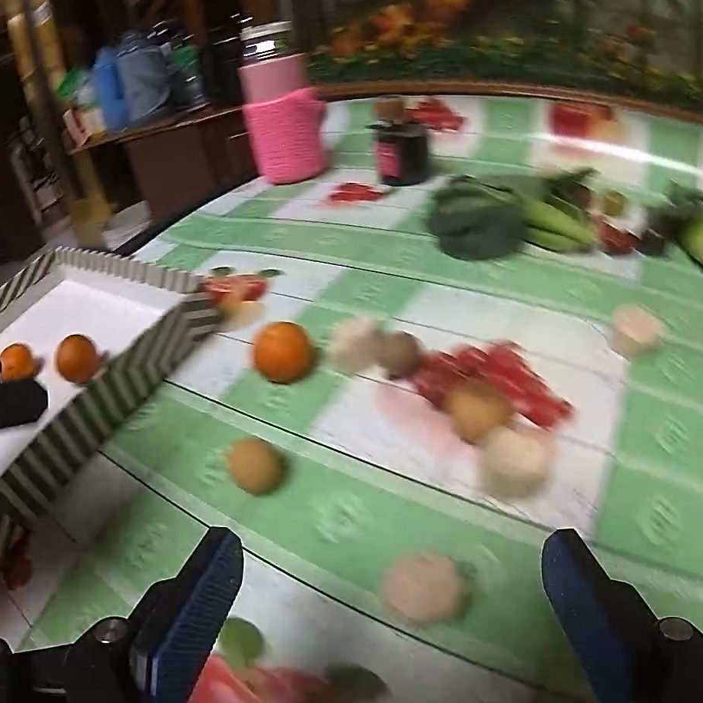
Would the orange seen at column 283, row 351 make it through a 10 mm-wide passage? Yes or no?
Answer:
no
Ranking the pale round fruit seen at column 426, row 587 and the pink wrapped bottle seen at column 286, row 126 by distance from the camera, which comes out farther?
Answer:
It's the pink wrapped bottle.
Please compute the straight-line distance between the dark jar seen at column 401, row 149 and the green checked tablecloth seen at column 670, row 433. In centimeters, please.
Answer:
It's about 35.6 cm.
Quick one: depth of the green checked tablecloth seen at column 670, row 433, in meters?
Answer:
Its depth is about 0.199 m.
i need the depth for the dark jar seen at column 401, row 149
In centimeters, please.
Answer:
Its depth is about 40.8 cm.
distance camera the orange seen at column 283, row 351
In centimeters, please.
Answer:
23.6 cm or so.
